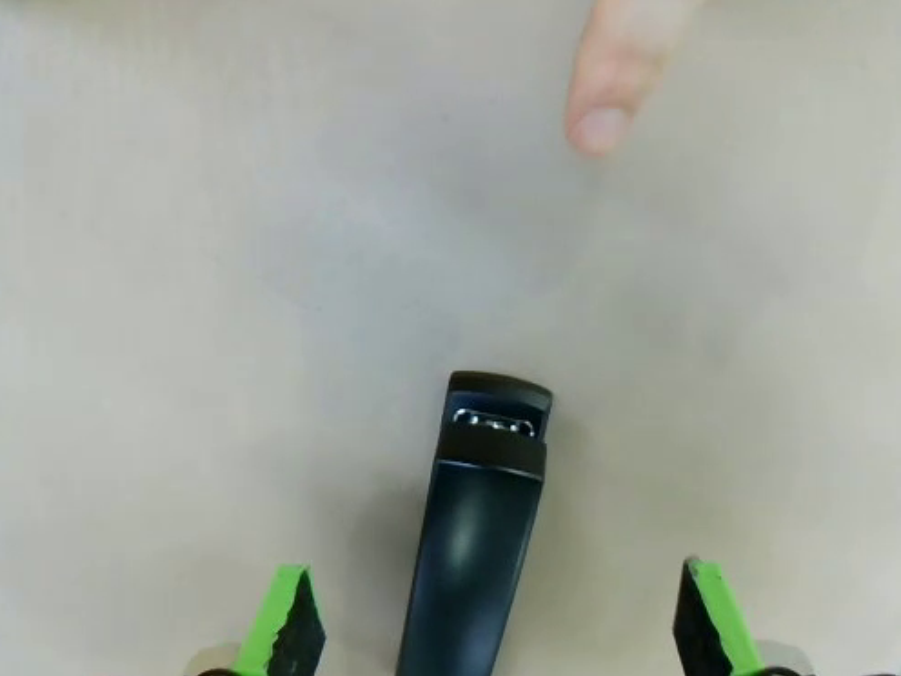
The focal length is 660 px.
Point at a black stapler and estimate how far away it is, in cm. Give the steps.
Pixel: (473, 558)
Opposite edges: (419, 547), (522, 566)
Span in the image = sqrt((522 - 419)**2 + (566 - 547)**2) = 105 px
True span ~ 2.7 cm
Depth = focal length * true span / span in the image = 660 * 2.7 / 105 = 17.0 cm
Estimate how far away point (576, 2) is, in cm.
18.5
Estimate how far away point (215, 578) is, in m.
0.23
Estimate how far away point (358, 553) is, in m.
0.22
